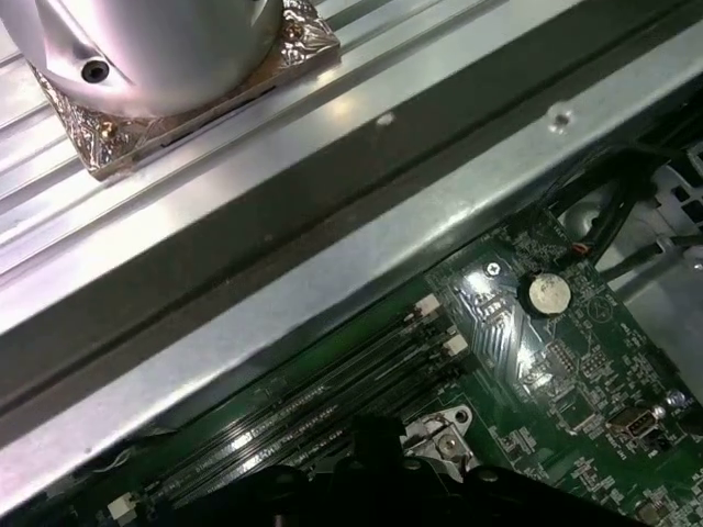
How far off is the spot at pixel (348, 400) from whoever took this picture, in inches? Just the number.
7.7
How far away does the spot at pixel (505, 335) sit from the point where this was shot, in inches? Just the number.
8.1
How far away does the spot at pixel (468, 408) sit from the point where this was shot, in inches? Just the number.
7.7
